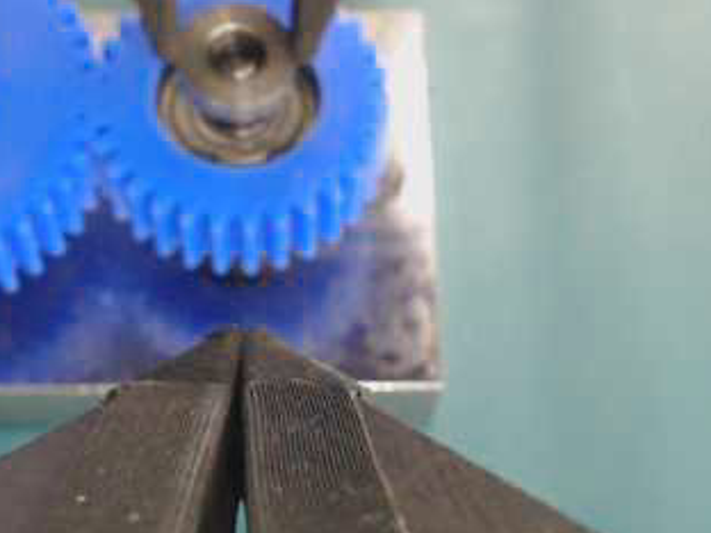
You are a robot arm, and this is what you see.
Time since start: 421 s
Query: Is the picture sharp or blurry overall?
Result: Rather blurry
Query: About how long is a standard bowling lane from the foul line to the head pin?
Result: It is about 18.3 metres, or 60 feet, long.
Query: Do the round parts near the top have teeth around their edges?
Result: Yes, they have teeth around their edges.
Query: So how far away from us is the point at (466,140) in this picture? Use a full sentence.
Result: Along the camera's viewing axis, the point at (466,140) is 33.0 cm out.
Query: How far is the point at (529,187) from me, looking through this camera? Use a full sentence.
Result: From the viewpoint of this photo, the point at (529,187) is 32.5 cm away.
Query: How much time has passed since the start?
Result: 421 s
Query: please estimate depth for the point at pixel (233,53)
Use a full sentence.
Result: The depth of the point at pixel (233,53) is 26.5 cm.
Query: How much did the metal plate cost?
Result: I can't tell the plate's price from a photo.
